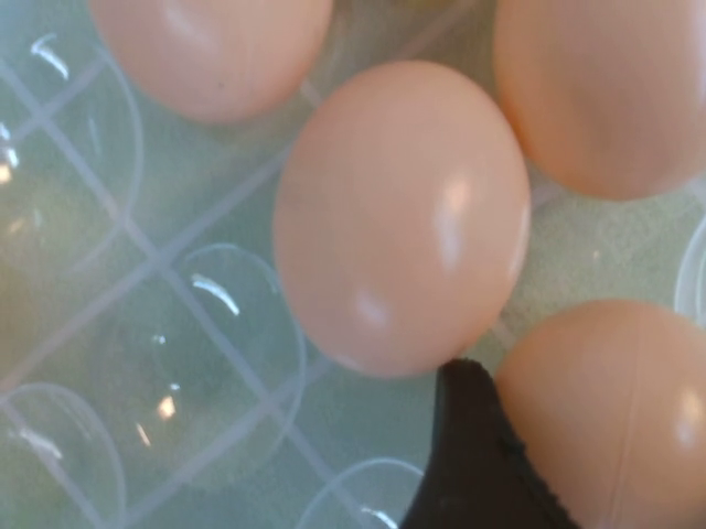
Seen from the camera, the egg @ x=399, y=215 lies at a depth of 10.5cm.
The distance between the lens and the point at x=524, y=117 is 11.1cm.
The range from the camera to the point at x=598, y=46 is 10.0cm.
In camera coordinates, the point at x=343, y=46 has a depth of 14.2cm.
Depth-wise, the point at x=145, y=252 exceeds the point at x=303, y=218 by 3.8cm.
